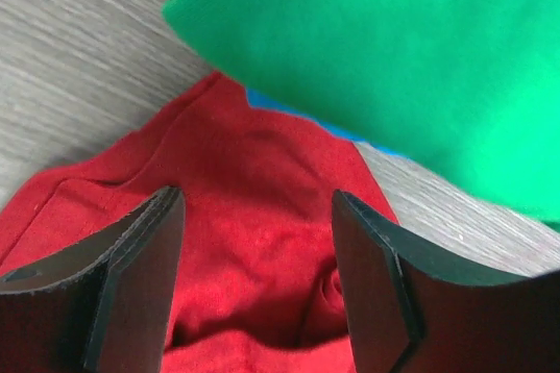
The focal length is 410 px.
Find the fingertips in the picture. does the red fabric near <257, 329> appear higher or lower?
lower
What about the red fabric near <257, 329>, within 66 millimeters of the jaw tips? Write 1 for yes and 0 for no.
0
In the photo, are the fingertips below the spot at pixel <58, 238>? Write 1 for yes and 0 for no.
0
